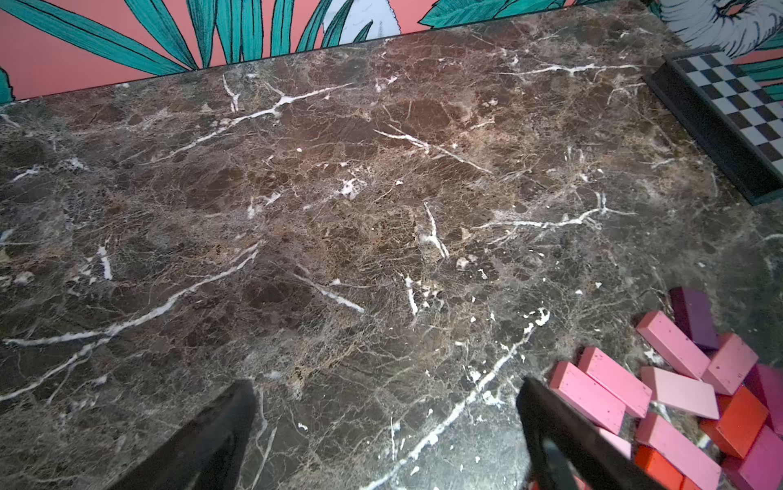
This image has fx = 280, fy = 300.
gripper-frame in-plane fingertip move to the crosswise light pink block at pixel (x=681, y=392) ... 29.1 centimeters right, 16.0 centimeters down
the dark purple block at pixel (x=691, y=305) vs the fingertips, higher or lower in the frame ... higher
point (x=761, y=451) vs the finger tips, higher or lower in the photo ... lower
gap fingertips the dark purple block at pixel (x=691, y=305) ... 40.3 centimeters
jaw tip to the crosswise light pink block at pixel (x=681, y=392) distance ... 35.1 centimeters
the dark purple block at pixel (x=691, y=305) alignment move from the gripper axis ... 34.3 centimeters right, 11.4 centimeters down
